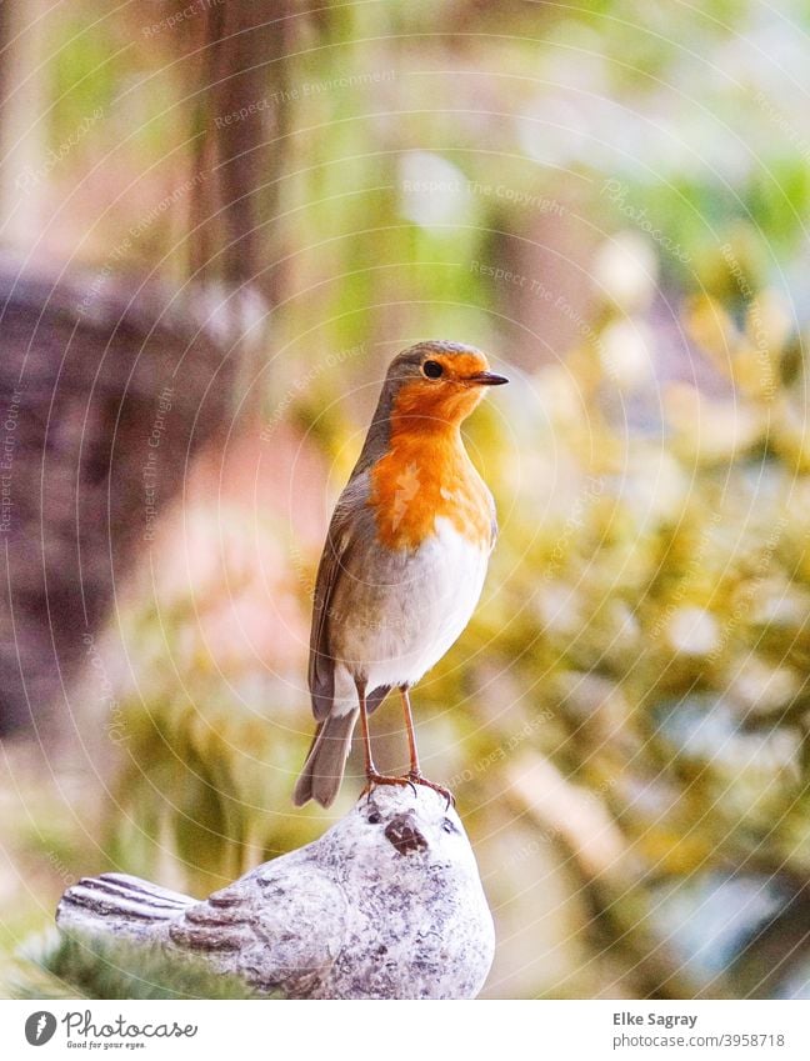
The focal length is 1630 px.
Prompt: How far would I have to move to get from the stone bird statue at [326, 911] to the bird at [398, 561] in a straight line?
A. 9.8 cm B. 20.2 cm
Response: A

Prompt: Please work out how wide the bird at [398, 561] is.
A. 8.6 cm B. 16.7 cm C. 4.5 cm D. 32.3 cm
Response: C

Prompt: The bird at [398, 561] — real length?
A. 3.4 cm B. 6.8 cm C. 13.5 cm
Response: C

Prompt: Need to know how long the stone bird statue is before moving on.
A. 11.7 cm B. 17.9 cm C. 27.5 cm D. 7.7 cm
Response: A

